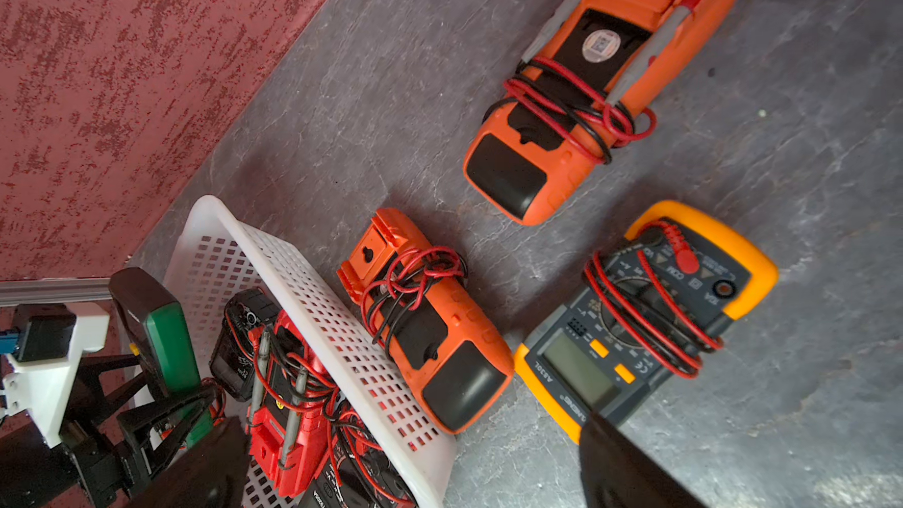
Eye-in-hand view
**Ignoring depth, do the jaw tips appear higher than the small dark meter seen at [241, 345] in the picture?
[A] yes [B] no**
B

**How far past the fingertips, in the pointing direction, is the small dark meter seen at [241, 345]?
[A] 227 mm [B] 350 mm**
A

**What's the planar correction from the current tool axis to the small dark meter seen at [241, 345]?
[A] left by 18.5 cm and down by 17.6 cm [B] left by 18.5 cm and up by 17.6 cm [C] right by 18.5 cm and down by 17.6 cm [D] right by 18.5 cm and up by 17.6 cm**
A

